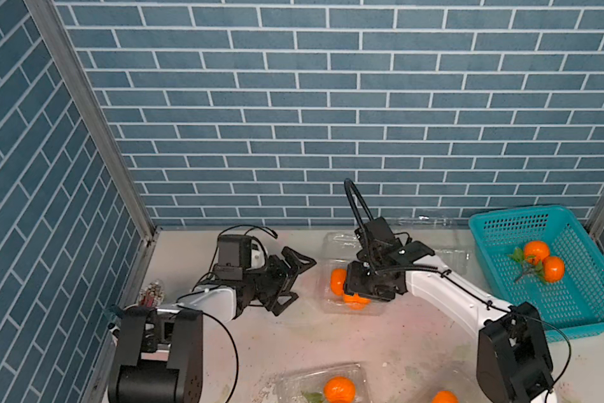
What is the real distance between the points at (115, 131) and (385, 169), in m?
0.62
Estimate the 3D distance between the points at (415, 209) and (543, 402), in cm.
68.5
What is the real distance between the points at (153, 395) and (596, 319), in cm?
92.4
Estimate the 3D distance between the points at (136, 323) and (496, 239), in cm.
87.7
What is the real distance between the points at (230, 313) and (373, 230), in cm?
29.0
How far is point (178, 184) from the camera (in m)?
1.16
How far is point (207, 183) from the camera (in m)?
1.16
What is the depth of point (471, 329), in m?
0.67
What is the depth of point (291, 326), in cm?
104.6
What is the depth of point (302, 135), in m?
1.06
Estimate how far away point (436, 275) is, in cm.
73.3
